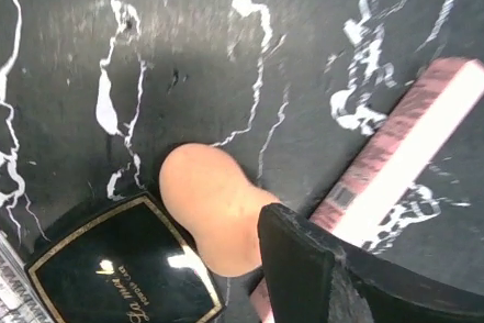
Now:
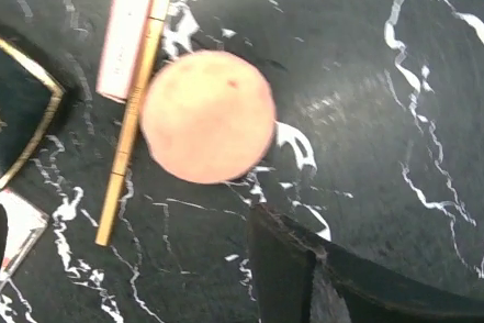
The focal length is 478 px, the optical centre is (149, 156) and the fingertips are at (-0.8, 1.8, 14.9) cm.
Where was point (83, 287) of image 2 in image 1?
out of view
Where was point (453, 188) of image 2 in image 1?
out of view
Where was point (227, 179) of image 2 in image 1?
out of view
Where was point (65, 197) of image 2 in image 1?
out of view
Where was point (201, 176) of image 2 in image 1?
out of view
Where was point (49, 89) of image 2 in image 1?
[213, 302]
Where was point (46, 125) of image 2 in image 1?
out of view
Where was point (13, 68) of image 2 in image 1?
[185, 270]
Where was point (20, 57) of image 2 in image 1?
[196, 262]
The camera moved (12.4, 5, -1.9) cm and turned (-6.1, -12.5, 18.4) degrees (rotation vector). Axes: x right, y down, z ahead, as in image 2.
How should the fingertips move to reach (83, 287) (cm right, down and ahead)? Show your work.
Same point in image 1: out of view, so can't triangulate
Depth by eye ≈ 25.7 cm
Right of the camera = (x - centre x) × depth / focal length = (83 - 149) × 25.7 / 478 = -3.5 cm
Down from the camera = (y - centre y) × depth / focal length = (287 - 156) × 25.7 / 478 = 7.0 cm
Offset = (right, down, depth) - fingertips = (-3.5, 7.0, 25.7) - (-0.8, 1.8, 14.9) = (-2.7, 5.2, 10.8) cm
If I closed now, would that point be between the fingertips? no
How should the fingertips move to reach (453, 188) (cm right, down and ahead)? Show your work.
Same point in image 1: out of view, so can't triangulate
Depth by eye ≈ 21.2 cm
Right of the camera ≈ 13.7 cm
Down from the camera ≈ 1.4 cm
Offset = (right, down, depth) - fingertips = (13.7, 1.4, 21.2) - (-0.8, 1.8, 14.9) = (14.5, -0.4, 6.3) cm
If I closed now, would that point be between the fingertips? no
